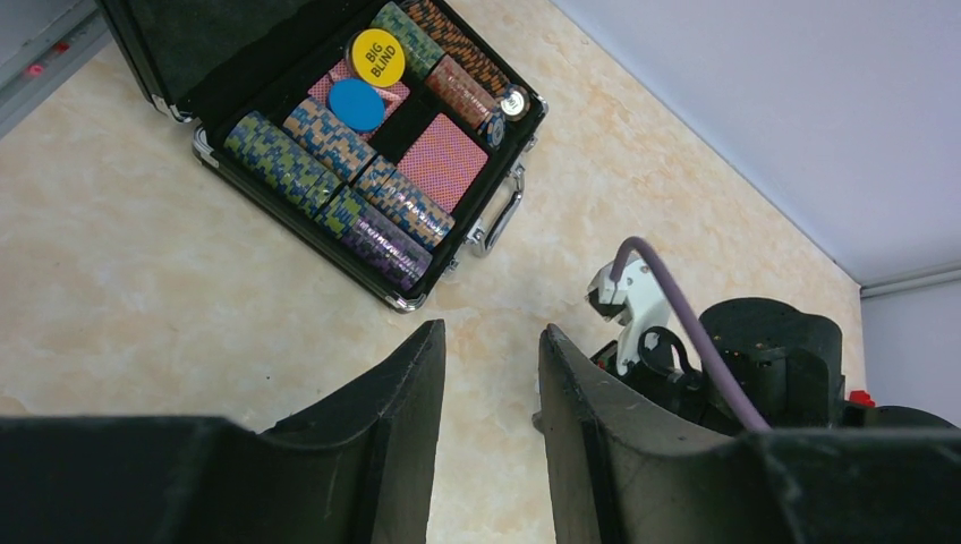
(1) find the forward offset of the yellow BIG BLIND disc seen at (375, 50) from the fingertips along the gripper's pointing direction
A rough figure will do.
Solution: 0.36 m
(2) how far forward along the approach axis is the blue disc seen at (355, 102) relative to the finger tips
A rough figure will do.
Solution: 0.31 m
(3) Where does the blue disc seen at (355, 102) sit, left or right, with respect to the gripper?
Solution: Left
